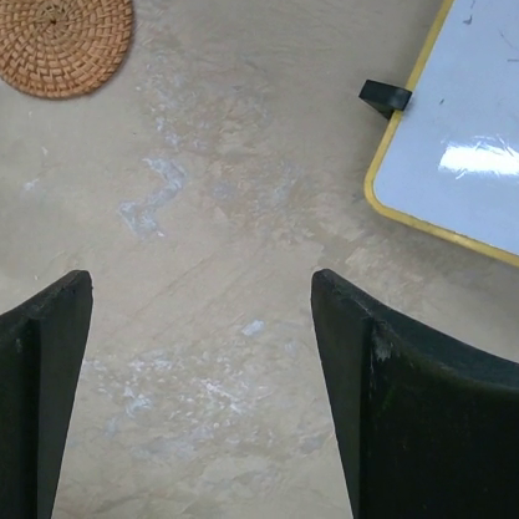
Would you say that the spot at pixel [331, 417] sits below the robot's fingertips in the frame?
Yes.

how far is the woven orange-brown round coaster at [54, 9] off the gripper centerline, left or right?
0.102 m left.

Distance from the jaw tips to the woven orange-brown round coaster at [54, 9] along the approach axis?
Approx. 0.242 m.

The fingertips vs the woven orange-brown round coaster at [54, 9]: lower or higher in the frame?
Lower.

